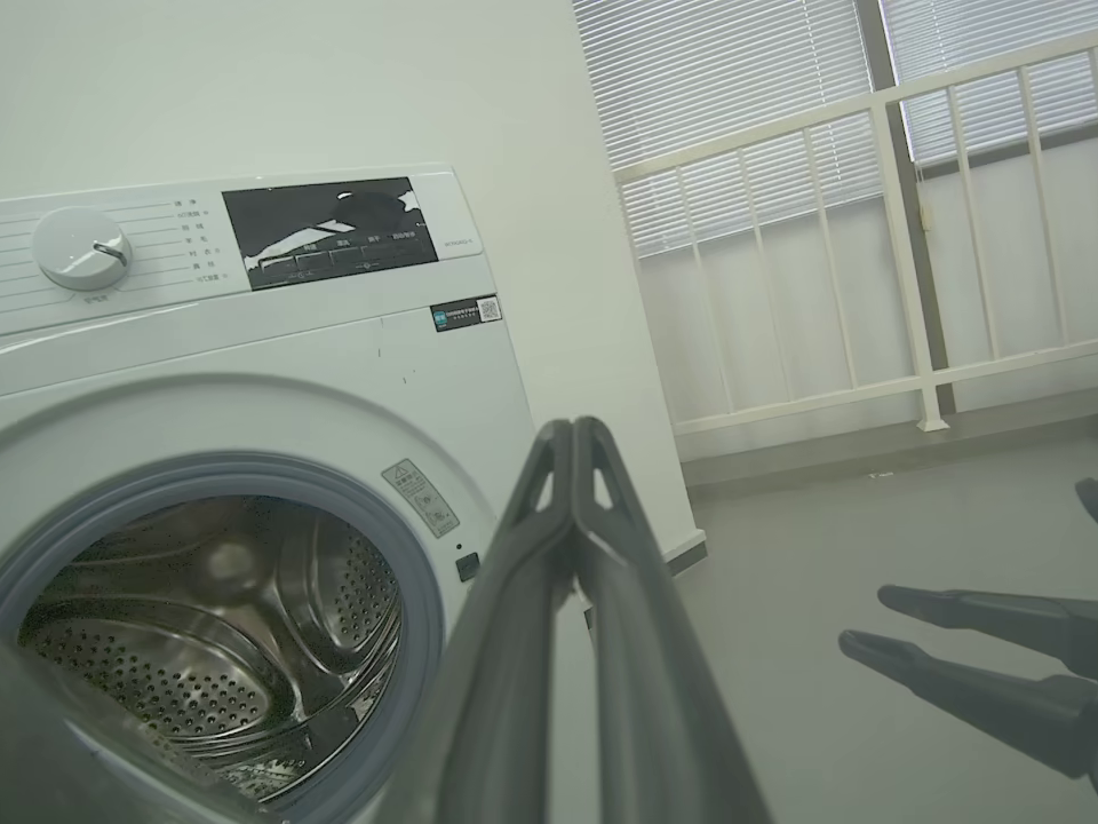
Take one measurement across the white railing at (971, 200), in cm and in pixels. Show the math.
Actual size ≈ 94.1 cm
Endpoints: (936, 75), (1019, 369)
Apparent size = √((1019 - 936)² + (369 - 75)²) = 305 px
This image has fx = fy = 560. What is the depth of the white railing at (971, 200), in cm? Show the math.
Distance = focal length · actual size / apparent size = 560 · 94.1 / 305 = 172.8 cm
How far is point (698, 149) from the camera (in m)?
1.869
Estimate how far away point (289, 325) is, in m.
0.442
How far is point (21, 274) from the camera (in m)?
0.362
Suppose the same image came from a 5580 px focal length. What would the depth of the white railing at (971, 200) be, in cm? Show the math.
Distance = focal length · actual size / apparent size = 5580 · 94.1 / 305 = 1721.6 cm
